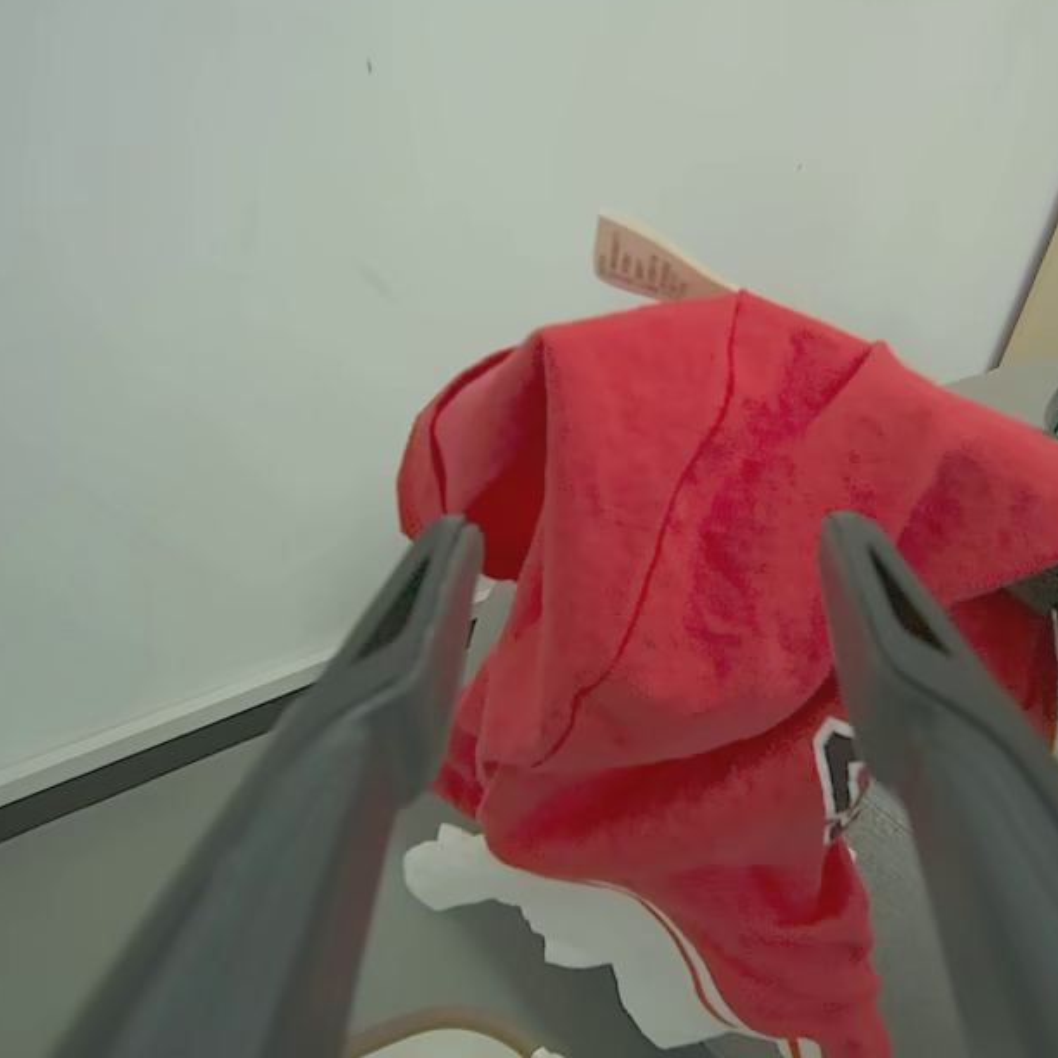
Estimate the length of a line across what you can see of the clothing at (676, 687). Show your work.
Physical span ≈ 13.7 cm
Edge pixels: (577, 881), (855, 339)
Span in the image = √((855 - 577)² + (881 - 339)²) = 609 px
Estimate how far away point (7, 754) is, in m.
0.639
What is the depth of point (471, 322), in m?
0.775
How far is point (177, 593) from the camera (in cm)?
68.3
